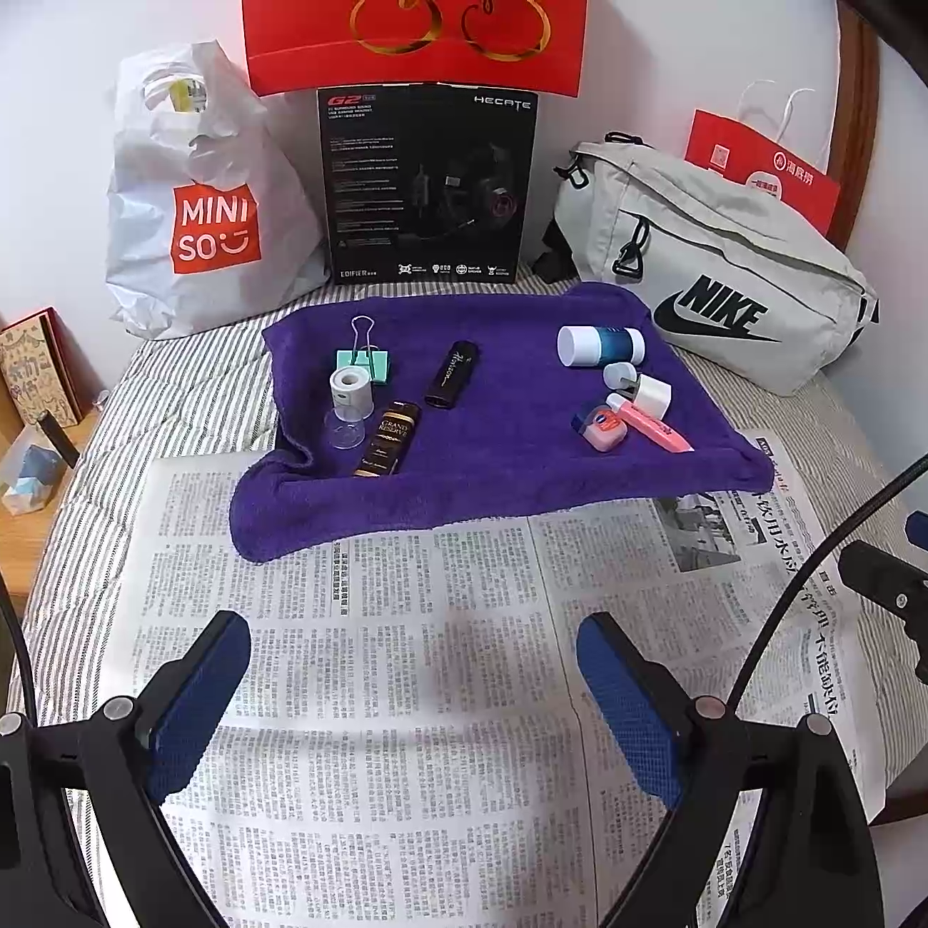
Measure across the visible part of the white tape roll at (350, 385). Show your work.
Real size ~ 4.1 cm
Edge pixels: (348, 366), (355, 421)
Size in the image = sqrt((355 - 348)**2 + (421 - 366)**2) = 55 px
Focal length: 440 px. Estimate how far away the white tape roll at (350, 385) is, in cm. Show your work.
Depth = focal length * real size / size in the image = 440 * 4.1 / 55 = 32.8 cm
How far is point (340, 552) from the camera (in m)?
0.259
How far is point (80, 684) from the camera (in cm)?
19.7
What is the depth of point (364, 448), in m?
0.300
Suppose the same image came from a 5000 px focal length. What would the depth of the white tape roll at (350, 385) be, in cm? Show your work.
Depth = focal length * real size / size in the image = 5000 * 4.1 / 55 = 372.7 cm
